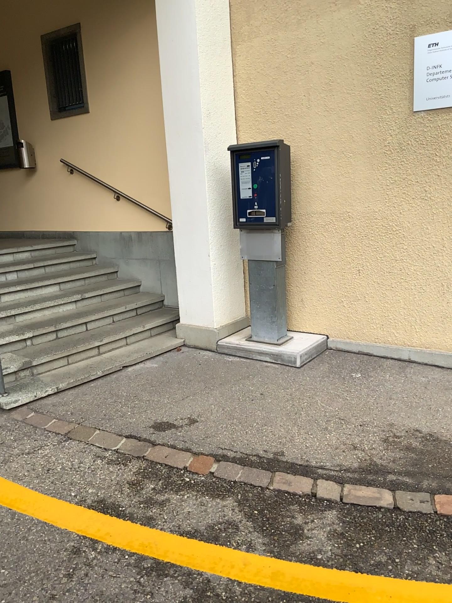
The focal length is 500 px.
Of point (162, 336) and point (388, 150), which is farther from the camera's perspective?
point (162, 336)

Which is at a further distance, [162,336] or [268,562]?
[162,336]

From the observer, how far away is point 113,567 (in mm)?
2043

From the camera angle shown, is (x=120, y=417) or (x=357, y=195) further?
(x=357, y=195)

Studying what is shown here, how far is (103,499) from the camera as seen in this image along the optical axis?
2467mm

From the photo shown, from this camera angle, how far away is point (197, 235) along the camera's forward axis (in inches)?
171

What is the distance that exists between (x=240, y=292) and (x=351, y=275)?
43.0 inches

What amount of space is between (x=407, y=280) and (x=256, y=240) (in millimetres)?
1238

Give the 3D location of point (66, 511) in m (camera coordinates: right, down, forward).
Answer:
(-0.76, 1.03, 2.38)

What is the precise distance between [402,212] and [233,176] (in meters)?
1.40

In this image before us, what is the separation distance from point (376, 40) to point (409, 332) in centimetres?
225

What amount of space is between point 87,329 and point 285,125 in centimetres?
249

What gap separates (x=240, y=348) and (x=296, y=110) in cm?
207

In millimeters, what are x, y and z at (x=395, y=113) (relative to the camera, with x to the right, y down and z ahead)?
(1277, -1361, 3746)

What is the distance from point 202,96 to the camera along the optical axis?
412 cm

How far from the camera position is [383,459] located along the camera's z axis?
2.69m

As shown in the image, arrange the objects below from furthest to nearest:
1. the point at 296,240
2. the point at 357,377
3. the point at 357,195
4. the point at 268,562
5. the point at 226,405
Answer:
1. the point at 296,240
2. the point at 357,195
3. the point at 357,377
4. the point at 226,405
5. the point at 268,562

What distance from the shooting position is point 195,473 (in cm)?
268

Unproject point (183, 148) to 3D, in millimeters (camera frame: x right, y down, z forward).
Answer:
(-352, -1247, 4258)

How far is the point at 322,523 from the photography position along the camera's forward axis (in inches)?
88.9

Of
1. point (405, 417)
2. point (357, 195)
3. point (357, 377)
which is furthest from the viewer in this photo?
point (357, 195)

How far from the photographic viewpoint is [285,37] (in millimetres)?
4105

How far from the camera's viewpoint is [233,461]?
2754mm
